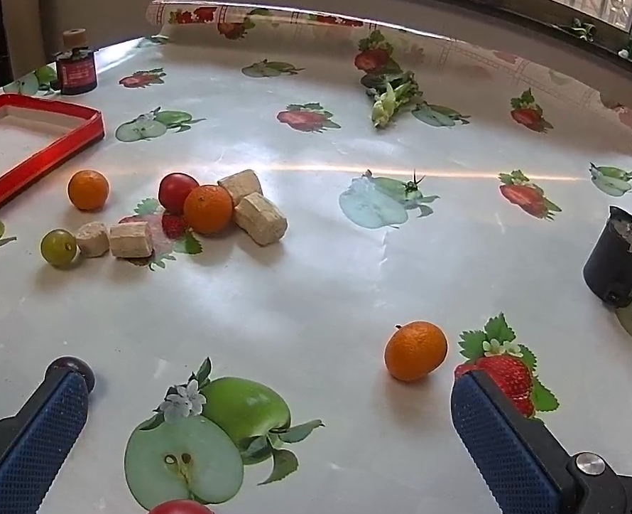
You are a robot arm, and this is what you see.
[request] What's the spatial distance between the orange at (415, 350) and the red jar at (76, 69)?
[reply] Straight line: 56.0cm.
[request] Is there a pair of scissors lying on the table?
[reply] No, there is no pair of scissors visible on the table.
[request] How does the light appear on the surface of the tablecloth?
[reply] The light reflects off the glossy tablecloth, including a bright streak across its far portion.
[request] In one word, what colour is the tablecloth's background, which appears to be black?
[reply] White
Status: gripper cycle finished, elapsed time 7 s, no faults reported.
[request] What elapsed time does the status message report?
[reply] 7 s
[request] Depth estimate for the orange at (415, 350), please.
[reply] About 22.9cm.
[request] how far away is pixel (338, 37) from the camera in this shot
[reply] The camera is 66.8cm from pixel (338, 37).
